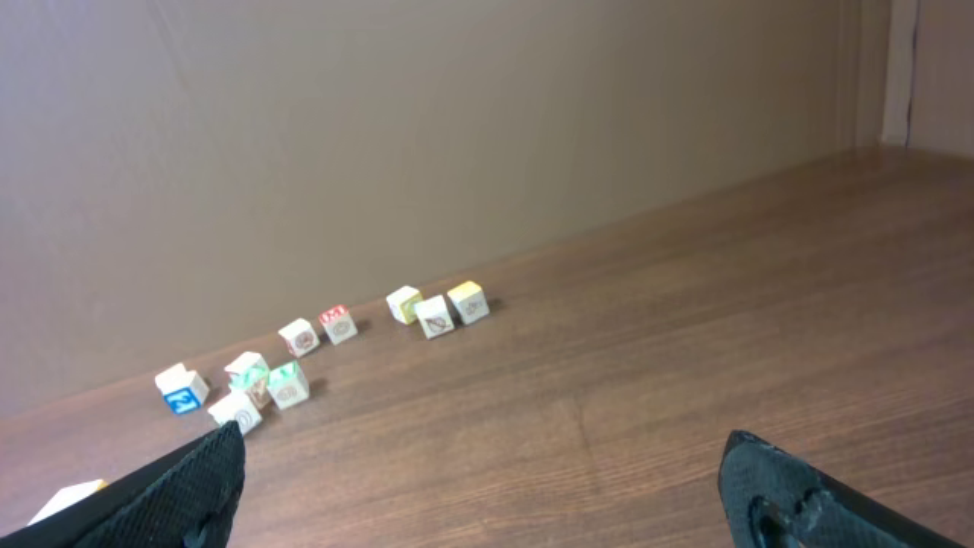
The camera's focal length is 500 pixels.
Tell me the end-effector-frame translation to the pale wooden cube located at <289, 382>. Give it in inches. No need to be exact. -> 7 in to the left, then 9 in down, then 12 in forward
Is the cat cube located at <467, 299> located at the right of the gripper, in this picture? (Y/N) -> N
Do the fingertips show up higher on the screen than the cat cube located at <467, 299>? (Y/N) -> N
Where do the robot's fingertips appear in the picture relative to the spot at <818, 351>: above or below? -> Below
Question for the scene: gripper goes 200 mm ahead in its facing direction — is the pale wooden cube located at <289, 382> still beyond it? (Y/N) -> Y
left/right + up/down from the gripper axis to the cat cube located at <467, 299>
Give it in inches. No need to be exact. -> 1 in to the left, then 7 in down
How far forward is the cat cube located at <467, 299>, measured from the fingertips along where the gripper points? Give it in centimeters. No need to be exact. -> Approximately 39 cm
